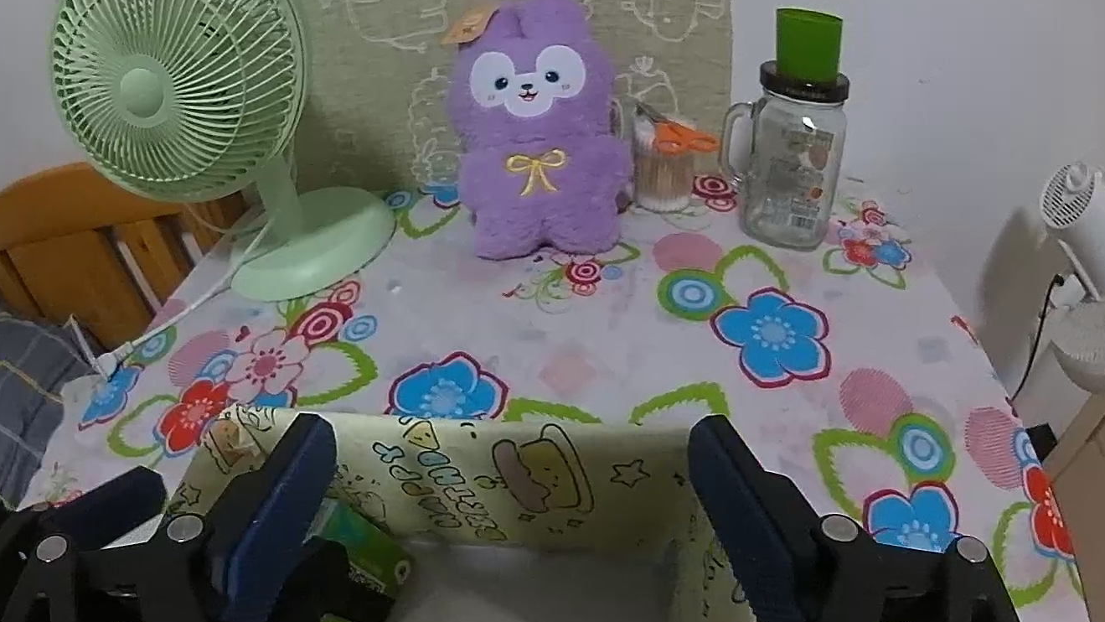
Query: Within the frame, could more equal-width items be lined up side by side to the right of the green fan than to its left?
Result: yes
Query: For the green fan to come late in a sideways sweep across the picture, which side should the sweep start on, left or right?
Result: right
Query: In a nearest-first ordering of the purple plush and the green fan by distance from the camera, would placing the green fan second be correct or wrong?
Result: wrong
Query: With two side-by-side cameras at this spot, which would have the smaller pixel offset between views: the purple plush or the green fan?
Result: the purple plush
